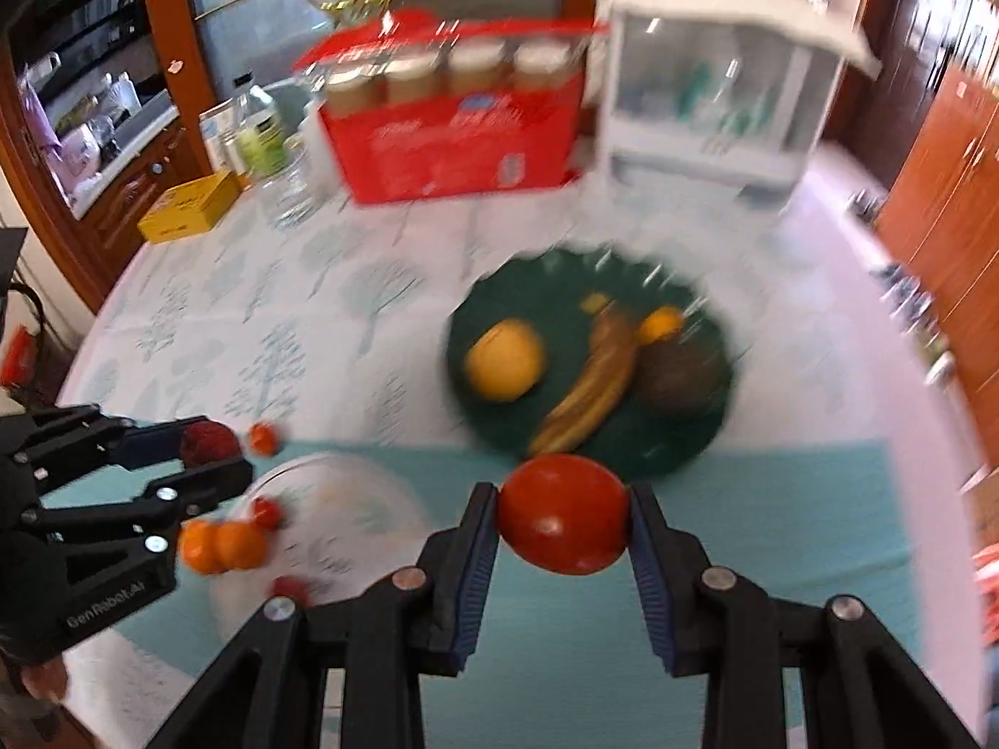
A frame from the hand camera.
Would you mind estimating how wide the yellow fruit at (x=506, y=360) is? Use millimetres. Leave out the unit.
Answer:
62
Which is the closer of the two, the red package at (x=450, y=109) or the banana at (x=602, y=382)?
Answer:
banana
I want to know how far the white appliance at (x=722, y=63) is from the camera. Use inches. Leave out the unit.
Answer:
13.9
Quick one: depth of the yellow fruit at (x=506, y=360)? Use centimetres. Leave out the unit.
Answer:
31.4
